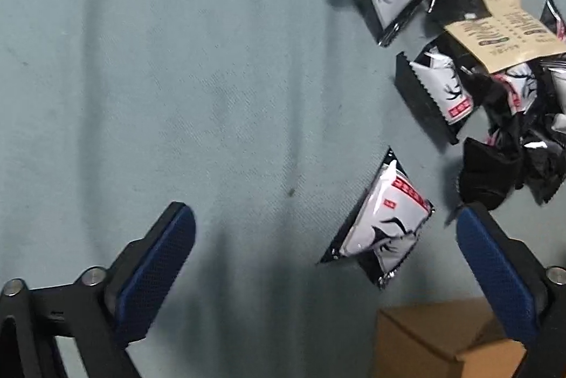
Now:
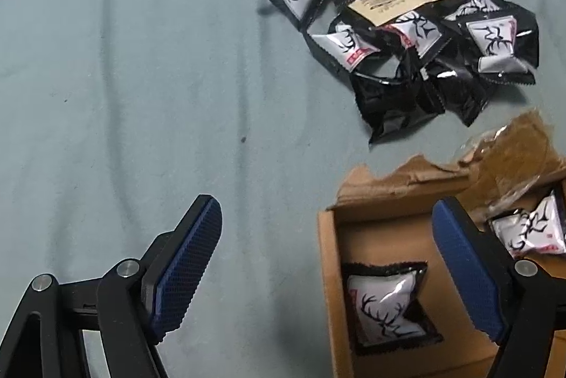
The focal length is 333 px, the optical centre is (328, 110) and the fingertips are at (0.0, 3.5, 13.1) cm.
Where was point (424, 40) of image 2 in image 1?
[525, 100]
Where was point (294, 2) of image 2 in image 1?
[385, 4]
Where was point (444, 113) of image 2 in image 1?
[522, 188]
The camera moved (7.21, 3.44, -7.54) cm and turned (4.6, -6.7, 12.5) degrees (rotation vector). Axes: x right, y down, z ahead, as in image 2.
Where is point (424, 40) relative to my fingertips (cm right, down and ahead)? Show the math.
Match in image 1: (525, 100)
Lens distortion: too large to triangulate
Depth by eye ≈ 25.3 cm
Right of the camera ≈ 7.6 cm
Down from the camera ≈ -5.6 cm
From the fingertips = (right, down, depth) - fingertips = (7.6, -5.6, 25.3) - (0.0, 3.5, 13.1) = (7.6, -9.1, 12.2) cm
Would closing now pinch that exact spot? no
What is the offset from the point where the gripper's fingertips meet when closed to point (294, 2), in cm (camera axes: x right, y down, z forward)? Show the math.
Match in image 1: (385, 4)
Lens distortion: small
With the camera's turn undone = (385, 4) rotated by (-4.6, 6.7, -12.5) degrees = (402, 17)
Disparity in x = 402 - 294 = 108 px
Pixels from centre = 402 - 328 = 74 px
Depth = (focal length · move right - pixels from centre · move ahead) / disparity = (333 · 7.21 - 74 · (-7.54)) / 108 = (2400.93 - (-557.96)) / 108 = 2958.89 / 108 = 27.4 cm
Right of the camera ≈ -2.9 cm
Down from the camera ≈ -9.2 cm
From the fingertips = (right, down, depth) - fingertips = (-2.9, -9.2, 27.4) - (0.0, 3.5, 13.1) = (-2.9, -12.7, 14.3) cm
Would closing now pinch that exact spot? no
